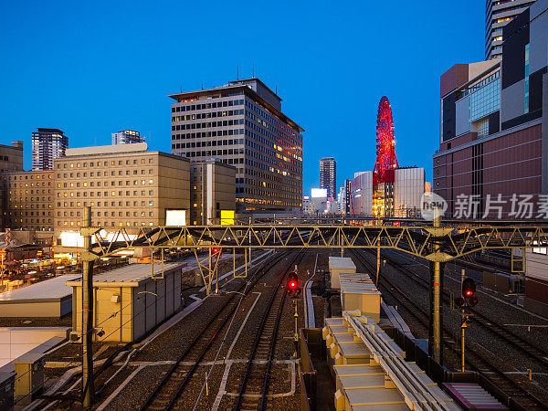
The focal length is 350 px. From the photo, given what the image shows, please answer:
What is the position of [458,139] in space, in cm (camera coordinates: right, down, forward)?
(4161, -1503, 8110)

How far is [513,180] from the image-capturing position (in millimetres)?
52539

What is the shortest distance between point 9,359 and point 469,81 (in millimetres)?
92287

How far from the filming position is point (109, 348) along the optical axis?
712 inches

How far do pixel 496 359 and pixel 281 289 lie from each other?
17.9m

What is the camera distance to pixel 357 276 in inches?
1009

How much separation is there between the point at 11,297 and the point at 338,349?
20941 millimetres

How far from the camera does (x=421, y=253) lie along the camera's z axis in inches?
591

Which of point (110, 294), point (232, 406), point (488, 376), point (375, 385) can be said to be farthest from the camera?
point (110, 294)

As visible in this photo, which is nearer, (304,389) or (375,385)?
(375,385)

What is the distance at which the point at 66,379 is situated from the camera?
14670 mm

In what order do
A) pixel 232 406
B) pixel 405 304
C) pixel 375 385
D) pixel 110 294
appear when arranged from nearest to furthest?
pixel 375 385 → pixel 232 406 → pixel 110 294 → pixel 405 304

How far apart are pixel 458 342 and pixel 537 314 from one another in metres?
10.0

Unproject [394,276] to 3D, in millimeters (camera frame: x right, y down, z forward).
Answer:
(13439, 7990, 39867)

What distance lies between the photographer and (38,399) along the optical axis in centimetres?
1304

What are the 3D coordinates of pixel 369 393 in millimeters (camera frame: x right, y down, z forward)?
(2383, 4731, 8877)

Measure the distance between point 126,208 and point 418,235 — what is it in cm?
6772

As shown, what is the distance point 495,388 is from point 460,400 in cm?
185

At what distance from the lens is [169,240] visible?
15.3m

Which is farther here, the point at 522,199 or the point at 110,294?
the point at 522,199

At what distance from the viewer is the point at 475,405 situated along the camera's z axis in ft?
35.7

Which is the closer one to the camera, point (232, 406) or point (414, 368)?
point (414, 368)

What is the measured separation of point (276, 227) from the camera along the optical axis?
15.0 metres
